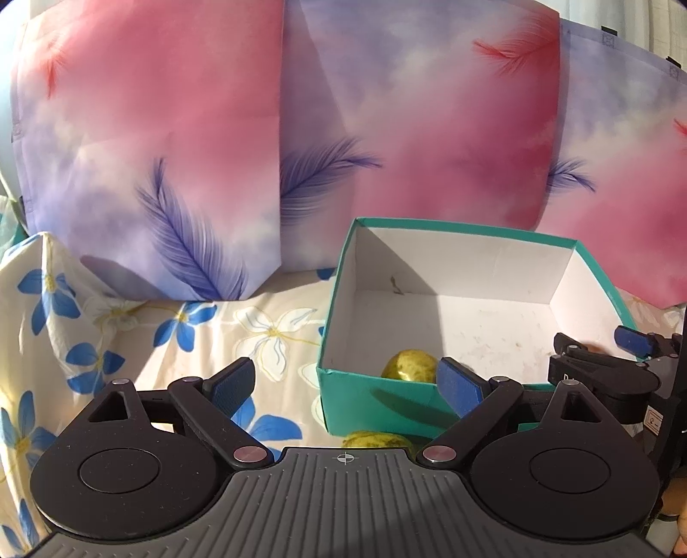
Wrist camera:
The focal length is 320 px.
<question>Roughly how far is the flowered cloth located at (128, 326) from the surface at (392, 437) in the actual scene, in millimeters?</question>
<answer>370mm</answer>
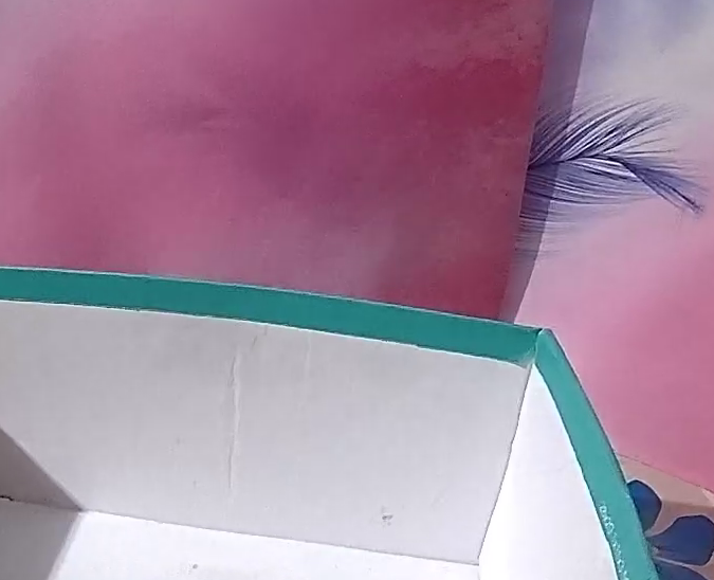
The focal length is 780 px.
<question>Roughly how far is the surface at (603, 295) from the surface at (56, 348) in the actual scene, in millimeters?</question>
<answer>263mm</answer>
